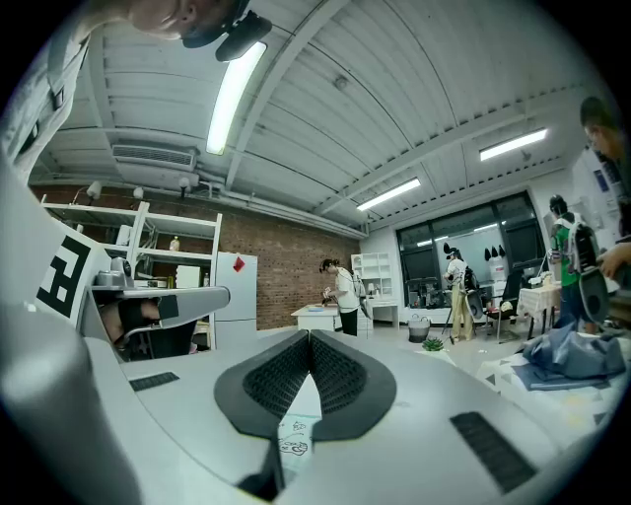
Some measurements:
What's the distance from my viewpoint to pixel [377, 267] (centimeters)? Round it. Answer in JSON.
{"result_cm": 353}

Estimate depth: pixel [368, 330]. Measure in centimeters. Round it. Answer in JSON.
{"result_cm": 282}

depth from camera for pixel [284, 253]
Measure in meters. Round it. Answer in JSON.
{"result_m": 2.91}

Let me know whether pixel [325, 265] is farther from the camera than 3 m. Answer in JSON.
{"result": false}

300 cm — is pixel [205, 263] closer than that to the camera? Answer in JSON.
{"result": true}

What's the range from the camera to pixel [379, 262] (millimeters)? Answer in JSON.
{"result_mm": 3518}

